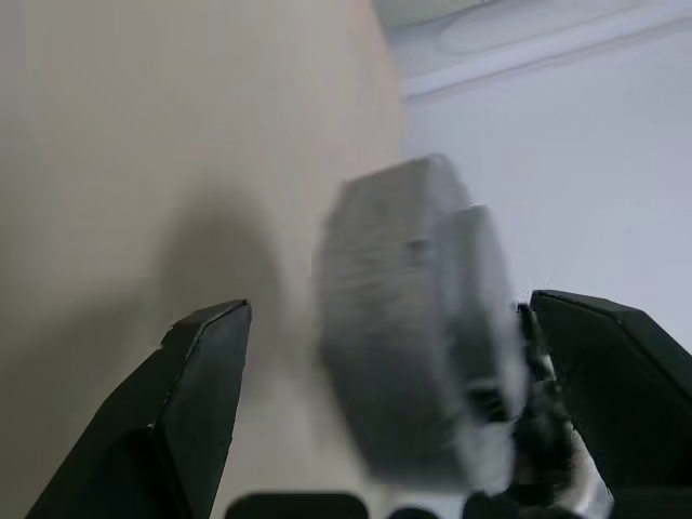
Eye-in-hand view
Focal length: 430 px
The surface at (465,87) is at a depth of 99.8 cm.
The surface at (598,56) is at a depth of 93.9 cm.
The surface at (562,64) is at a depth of 95.6 cm.
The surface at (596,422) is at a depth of 7.9 cm.
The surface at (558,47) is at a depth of 93.6 cm.
